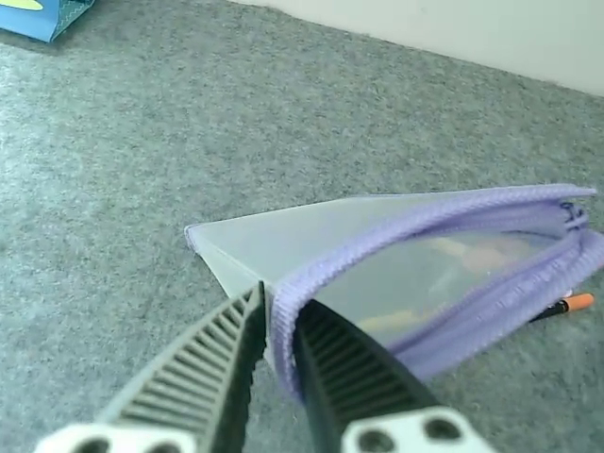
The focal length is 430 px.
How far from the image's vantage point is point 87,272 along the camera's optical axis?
10.96 inches

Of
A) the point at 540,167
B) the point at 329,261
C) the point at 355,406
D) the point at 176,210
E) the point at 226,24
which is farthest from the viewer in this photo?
the point at 226,24

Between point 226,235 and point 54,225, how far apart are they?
0.117 metres

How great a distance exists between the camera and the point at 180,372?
0.092 metres

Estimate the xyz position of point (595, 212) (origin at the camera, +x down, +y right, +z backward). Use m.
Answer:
(-0.012, 0.262, -0.379)

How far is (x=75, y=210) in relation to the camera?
0.300 metres

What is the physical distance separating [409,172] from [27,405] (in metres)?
0.315

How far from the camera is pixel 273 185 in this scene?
0.339m

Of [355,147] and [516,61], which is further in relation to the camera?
[516,61]

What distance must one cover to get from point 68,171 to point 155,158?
0.062 meters

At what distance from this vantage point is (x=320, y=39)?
17.75 inches

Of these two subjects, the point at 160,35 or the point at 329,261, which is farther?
the point at 160,35

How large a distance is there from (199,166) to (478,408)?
26.1 centimetres

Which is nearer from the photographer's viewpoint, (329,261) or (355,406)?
(355,406)

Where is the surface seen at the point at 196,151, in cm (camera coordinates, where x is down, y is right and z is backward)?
(-6.0, -8.4, -34.5)

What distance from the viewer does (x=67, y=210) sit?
0.980 ft

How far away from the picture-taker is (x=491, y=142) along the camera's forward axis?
0.407 meters

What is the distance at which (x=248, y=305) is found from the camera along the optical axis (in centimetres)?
11.8

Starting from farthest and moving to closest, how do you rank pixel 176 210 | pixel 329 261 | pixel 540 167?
pixel 540 167 > pixel 176 210 > pixel 329 261

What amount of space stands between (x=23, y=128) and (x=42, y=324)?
6.44 inches

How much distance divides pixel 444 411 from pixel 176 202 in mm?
272

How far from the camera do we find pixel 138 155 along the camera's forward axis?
1.095 feet

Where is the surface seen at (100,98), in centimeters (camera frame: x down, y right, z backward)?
(-10.6, -16.7, -35.8)
